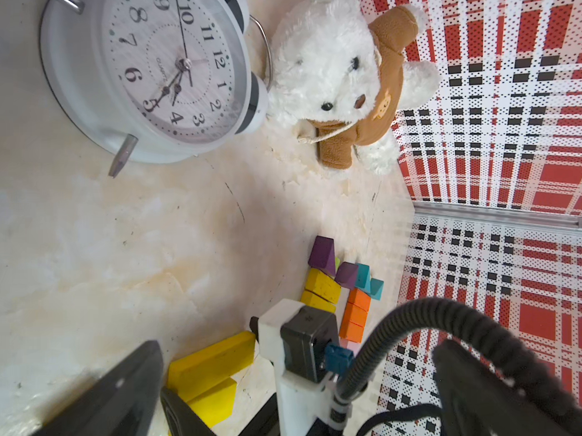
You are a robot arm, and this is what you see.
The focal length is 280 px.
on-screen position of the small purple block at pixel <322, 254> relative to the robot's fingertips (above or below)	above
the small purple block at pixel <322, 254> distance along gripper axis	25.6 cm
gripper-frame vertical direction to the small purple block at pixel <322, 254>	down
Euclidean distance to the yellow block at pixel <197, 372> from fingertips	19.0 cm
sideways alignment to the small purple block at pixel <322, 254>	3.6 cm to the right
